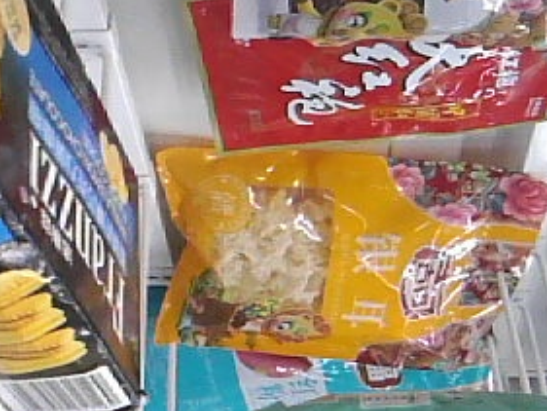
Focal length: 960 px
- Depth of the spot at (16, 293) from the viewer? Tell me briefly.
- Depth: 0.206 m.
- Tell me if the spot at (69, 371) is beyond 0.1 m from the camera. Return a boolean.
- True
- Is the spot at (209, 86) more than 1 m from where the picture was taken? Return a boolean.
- False
